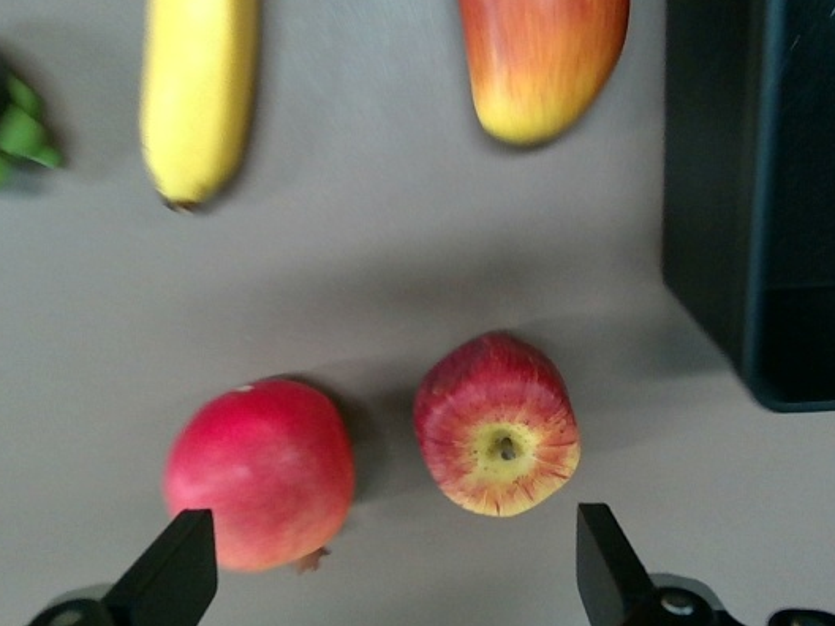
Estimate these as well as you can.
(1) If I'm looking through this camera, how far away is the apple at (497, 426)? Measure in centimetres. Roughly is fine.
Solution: 23 cm
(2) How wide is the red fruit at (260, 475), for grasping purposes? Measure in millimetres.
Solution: 77 mm
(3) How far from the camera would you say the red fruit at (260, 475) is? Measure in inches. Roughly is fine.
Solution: 9 in
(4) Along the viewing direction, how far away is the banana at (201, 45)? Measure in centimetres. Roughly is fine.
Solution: 22 cm
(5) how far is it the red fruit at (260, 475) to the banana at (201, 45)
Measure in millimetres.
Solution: 161 mm
